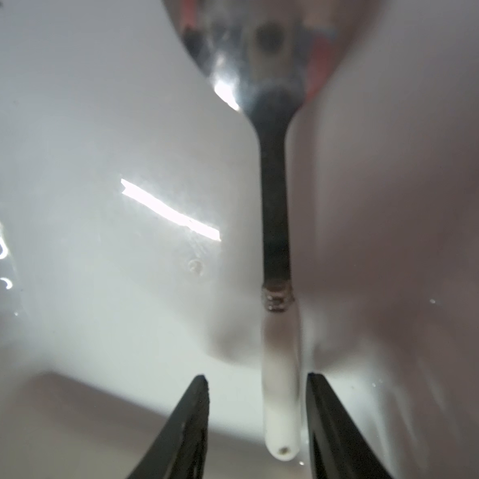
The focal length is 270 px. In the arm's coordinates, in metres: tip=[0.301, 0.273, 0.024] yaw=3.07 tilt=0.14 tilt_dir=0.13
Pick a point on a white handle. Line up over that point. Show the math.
White handle: at (287, 438)
Going straight down, the gripper lands at: (259, 394)
Gap right in the image ≈ 0.011 m
Gap up in the image ≈ -0.014 m
Image right, in the arm's axes = (cos(yaw), sin(yaw)) = (cos(3.07), sin(3.07)) = (-0.997, 0.072)
Image up, in the arm's axes = (-sin(yaw), cos(yaw)) = (-0.072, -0.997)
Move = gap right * image right + gap up * image up = 0.011 * (-0.997, 0.072) + (-0.014) * (-0.072, -0.997) = (-0.010, 0.015) m
New position = tip + move = (0.301, 0.273) + (-0.010, 0.015) = (0.291, 0.288) m
Length of the move = sqrt((-0.010)^2 + 0.015^2) = 0.018 m
Already lined up (within 0.02 m)? 0.018 < 0.02, so yes
